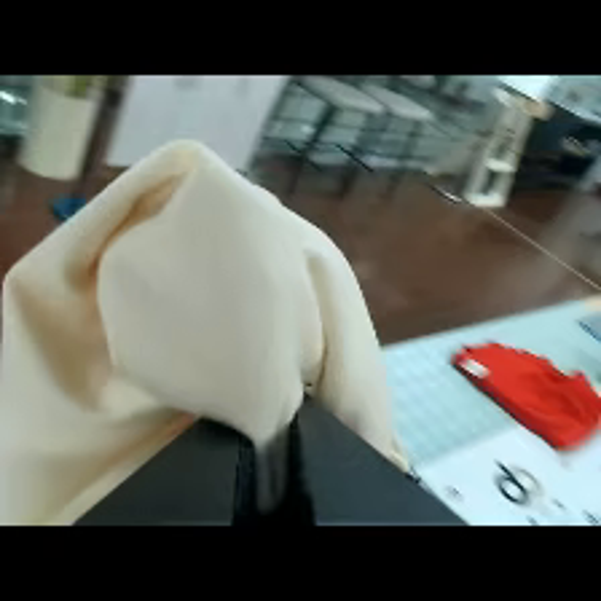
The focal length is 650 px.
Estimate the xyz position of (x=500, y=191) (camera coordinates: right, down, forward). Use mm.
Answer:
(1129, -612, 3301)

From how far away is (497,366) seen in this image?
132.8cm

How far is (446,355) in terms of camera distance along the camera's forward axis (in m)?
1.333

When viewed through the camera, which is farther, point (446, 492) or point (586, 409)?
point (586, 409)

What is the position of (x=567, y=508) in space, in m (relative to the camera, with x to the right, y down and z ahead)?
(0.476, 0.327, 1.067)

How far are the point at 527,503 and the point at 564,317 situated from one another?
85.9 centimetres

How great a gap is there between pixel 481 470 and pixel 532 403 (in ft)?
0.870

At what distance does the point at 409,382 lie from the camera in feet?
3.927

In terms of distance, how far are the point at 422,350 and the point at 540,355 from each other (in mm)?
375

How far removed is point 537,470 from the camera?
3.674 feet

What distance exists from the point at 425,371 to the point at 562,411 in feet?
0.942

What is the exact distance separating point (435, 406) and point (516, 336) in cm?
48.9

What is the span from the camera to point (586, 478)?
116.3cm

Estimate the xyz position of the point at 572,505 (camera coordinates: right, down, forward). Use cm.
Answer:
(49.1, 32.7, 108.1)

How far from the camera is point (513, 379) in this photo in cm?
130.5

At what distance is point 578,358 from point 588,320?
0.878ft

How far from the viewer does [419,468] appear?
1007mm

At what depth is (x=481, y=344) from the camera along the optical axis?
4.676ft

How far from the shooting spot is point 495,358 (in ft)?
4.434
